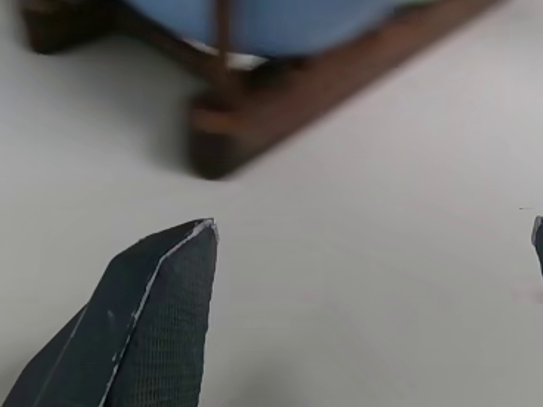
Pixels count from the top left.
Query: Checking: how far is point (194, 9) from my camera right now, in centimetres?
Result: approximately 18.1 cm
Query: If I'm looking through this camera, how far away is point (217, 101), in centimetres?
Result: approximately 19.2 cm
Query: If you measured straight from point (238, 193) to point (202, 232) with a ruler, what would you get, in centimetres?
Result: approximately 9.8 cm
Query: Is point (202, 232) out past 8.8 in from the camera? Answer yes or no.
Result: no
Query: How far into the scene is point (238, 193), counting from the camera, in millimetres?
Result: approximately 195 mm
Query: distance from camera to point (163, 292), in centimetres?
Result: approximately 7.7 cm
